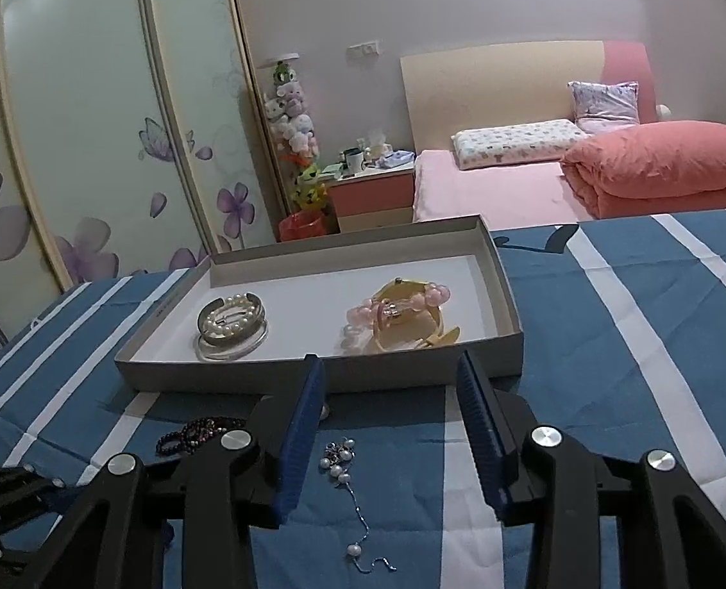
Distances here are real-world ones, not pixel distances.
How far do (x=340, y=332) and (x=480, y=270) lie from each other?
14.2 centimetres

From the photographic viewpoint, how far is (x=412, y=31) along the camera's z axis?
1794mm

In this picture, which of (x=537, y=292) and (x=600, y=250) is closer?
(x=537, y=292)

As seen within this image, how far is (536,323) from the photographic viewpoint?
0.28 metres

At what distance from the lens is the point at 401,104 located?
2014 mm

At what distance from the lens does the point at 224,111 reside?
1.79 metres

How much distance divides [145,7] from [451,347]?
1778 millimetres

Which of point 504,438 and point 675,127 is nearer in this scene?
point 504,438

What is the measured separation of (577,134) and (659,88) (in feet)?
2.95

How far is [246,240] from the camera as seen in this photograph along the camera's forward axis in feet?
6.49

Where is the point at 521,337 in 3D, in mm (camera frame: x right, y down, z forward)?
(93, 26, 220)

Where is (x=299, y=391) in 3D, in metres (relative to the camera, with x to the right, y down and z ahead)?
(-0.016, 0.025, 0.099)

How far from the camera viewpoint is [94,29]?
3.003 feet

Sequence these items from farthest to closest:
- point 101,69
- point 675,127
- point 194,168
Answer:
point 194,168
point 101,69
point 675,127

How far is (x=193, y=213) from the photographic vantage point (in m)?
1.58

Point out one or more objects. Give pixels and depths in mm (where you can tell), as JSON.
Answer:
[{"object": "dark beads", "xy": [194, 434], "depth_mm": 245}, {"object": "tray", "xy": [424, 367], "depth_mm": 238}, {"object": "pearl chain", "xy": [341, 463]}]

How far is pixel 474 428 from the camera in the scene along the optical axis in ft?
0.30

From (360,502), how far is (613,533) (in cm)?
12.6
